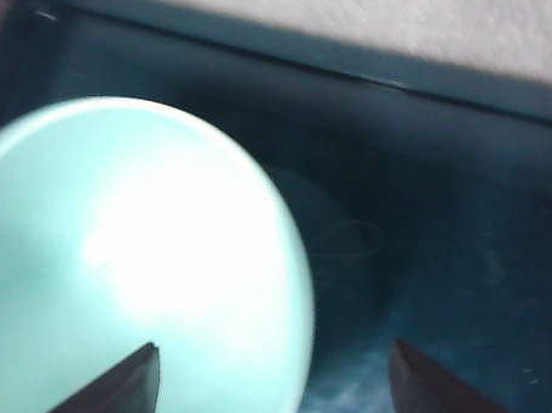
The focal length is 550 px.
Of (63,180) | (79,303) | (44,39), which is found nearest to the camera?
(63,180)

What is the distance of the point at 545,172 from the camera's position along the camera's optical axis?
17.1 cm

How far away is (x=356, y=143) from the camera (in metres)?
0.188

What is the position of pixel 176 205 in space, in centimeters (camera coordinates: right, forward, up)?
(-3.5, 19.1, 0.0)

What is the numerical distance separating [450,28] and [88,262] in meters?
0.150

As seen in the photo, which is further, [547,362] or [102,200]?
[102,200]

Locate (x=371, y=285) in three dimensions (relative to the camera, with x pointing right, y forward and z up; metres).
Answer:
(0.032, 0.182, -0.026)

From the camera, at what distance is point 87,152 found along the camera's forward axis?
170mm

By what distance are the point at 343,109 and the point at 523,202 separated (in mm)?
65

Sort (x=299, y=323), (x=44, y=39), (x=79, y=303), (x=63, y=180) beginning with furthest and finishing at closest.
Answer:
(x=44, y=39) > (x=79, y=303) > (x=63, y=180) > (x=299, y=323)

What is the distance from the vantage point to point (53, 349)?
0.190 metres

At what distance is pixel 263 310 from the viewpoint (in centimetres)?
17.8

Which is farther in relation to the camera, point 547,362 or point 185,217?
point 185,217

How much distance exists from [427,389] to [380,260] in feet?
0.289

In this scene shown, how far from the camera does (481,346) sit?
171 mm

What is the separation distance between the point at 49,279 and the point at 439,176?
138mm

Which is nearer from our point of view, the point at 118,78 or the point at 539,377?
the point at 539,377

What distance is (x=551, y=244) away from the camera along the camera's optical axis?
0.169 m

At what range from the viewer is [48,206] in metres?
0.182

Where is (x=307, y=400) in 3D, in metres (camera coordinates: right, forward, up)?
(0.011, 0.183, -0.066)

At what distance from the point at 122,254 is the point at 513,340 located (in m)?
0.135

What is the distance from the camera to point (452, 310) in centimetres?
17.4

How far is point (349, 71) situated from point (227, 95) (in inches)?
1.77
